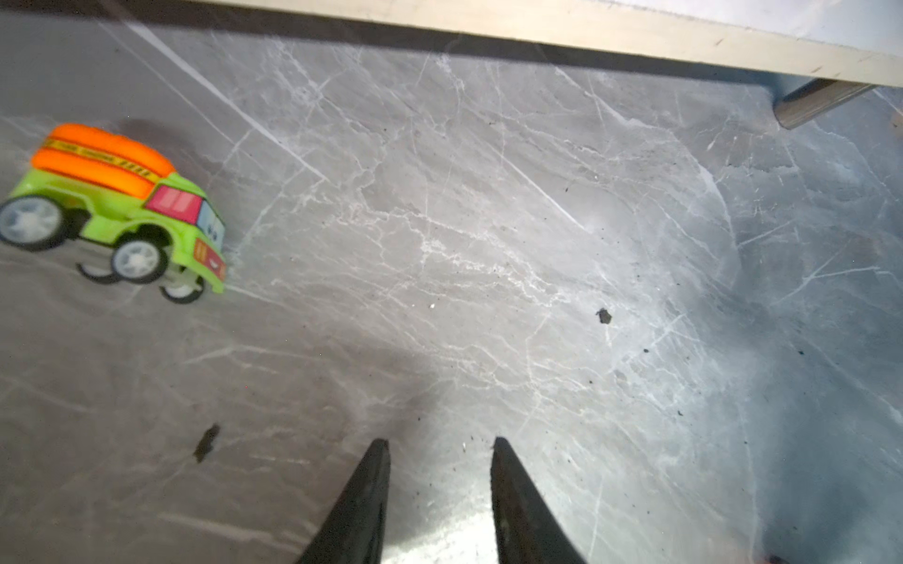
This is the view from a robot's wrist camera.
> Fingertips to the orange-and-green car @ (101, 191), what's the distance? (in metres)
0.116 m.
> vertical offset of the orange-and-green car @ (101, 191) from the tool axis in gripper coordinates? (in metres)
0.069 m up.
